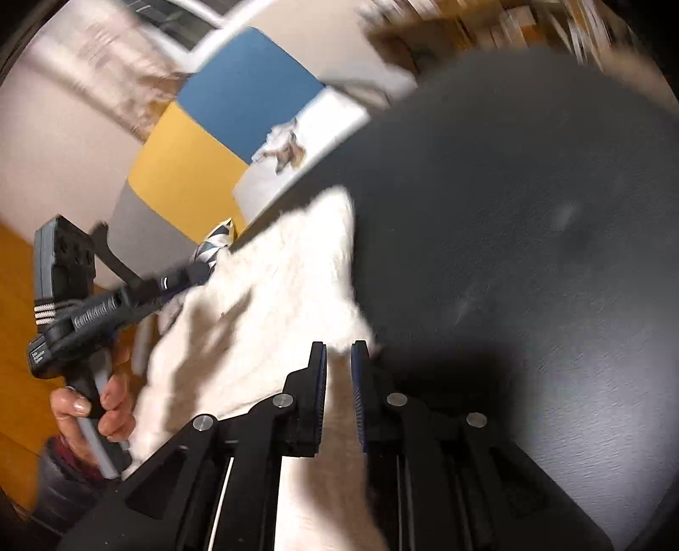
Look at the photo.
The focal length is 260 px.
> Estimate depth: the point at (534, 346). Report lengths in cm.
10.0 cm.
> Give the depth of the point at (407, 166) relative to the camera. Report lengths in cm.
22.5 cm.
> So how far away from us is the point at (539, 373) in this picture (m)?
0.092 m.
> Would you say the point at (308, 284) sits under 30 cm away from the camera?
Yes.
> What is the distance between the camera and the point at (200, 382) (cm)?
25.4 cm.
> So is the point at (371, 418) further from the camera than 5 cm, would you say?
Yes.
